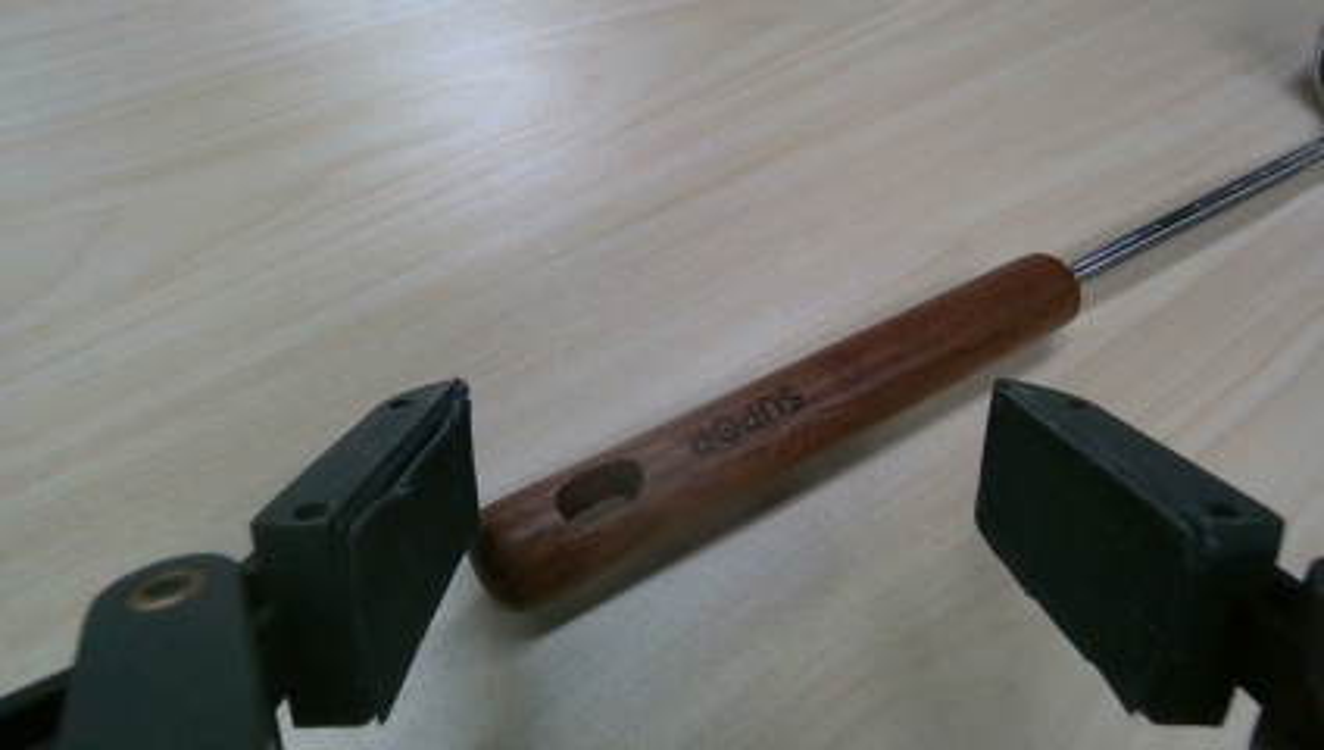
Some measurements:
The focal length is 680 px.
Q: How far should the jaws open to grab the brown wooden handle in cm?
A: 1.6 cm
